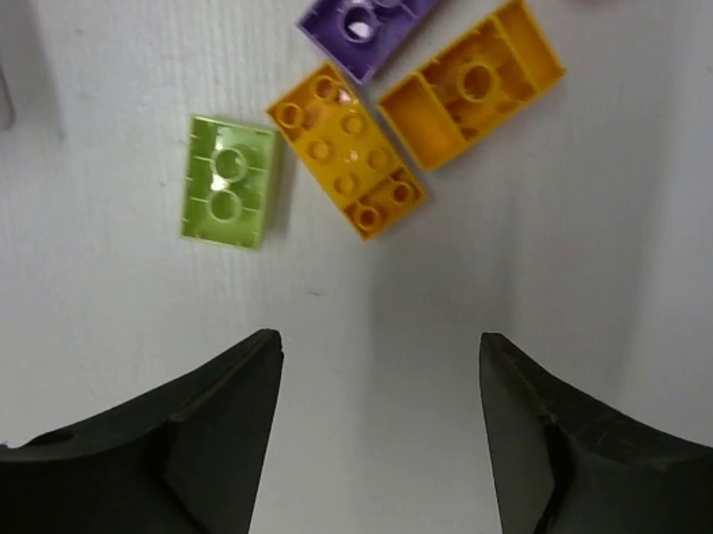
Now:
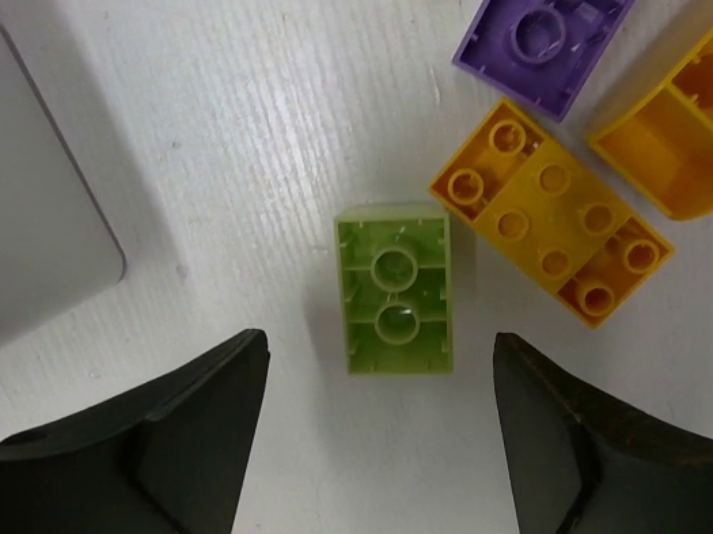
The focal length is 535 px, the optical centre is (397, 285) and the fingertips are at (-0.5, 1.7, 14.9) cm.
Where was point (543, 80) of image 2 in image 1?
[359, 56]
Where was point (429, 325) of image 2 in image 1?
[248, 212]
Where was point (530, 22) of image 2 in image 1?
[357, 14]
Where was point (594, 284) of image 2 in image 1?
[368, 207]
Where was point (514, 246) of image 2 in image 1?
[317, 167]
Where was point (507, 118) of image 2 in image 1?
[326, 75]
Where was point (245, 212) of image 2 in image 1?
[125, 101]
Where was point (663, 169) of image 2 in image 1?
[421, 134]
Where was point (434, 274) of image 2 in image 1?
[258, 175]
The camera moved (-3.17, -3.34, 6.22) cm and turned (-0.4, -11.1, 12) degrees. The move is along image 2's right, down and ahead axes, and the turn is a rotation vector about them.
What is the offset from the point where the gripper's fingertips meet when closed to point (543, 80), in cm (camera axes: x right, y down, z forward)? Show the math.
Same point in image 1: (359, 56)
Lens distortion: small
Without the rotation = (359, 56) rotated by (0.4, 11.1, -12) degrees = (415, 55)
Disparity in x = 415 − 543 = -128 px
Pixels from centre = 415 − 397 = 18 px
Depth = (focal length × move right − pixels from centre × move ahead) / disparity = (535 × (-3.17) − 18 × 6.22) / (-128) = (-1695.95 − 111.96) / (-128) = -1807.91 / (-128) = 14.1 cm
Right of the camera = (x − centre x) × depth / focal length = (543 − 397) × 14.1 / 535 = 3.8 cm
Down from the camera = (y − centre y) × depth / focal length = (80 − 285) × 14.1 / 535 = -5.4 cm
From the fingertips = (right, down, depth) − fingertips = (3.8, -5.4, 14.1) − (-0.5, 1.7, 14.9) = (4.3, -7.1, -0.8) cm
Between the fingers? no
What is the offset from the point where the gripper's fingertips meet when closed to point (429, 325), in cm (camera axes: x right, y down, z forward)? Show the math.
Same point in image 1: (248, 212)
Lens distortion: small
Without the rotation = (248, 212) rotated by (0.4, 11.1, -12) degrees = (343, 232)
Disparity in y = 232 − 325 = -93 px
Pixels from centre = 232 − 285 = -53 px
Depth = (focal length × move down − pixels from centre × move ahead) / disparity = (535 × (-3.34) − (-53) × 6.22) / (-93) = (-1786.9 − (-329.66)) / (-93) = -1457.24 / (-93) = 15.7 cm
Right of the camera = (x − centre x) × depth / focal length = (429 − 397) × 15.7 / 535 = 0.9 cm
Down from the camera = (y − centre y) × depth / focal length = (325 − 285) × 15.7 / 535 = 1.2 cm
From the fingertips = (right, down, depth) − fingertips = (0.9, 1.2, 15.7) − (-0.5, 1.7, 14.9) = (1.4, -0.5, 0.8) cm
Between the fingers? maybe
